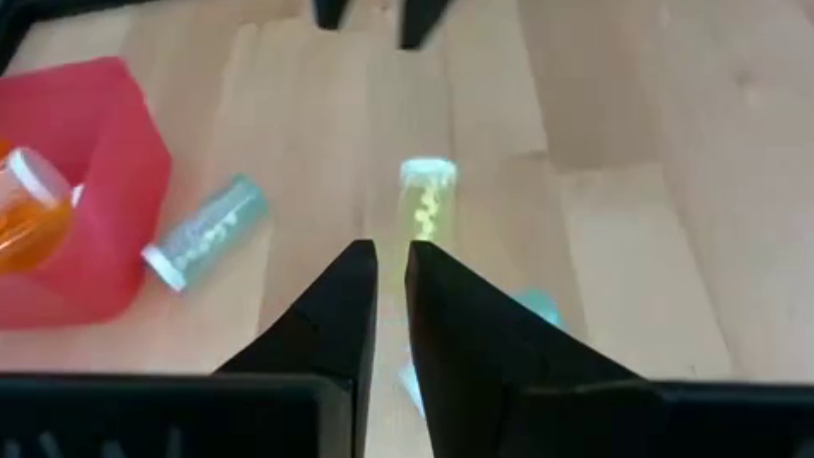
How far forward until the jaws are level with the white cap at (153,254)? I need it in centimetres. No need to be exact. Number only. 14
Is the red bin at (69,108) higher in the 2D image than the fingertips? yes
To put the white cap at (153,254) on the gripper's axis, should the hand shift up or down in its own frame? down
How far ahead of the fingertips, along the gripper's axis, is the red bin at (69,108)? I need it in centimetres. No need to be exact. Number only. 19
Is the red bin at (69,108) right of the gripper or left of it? left
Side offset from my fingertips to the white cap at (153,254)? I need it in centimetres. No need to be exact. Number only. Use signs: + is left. +10
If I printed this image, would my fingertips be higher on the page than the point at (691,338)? yes
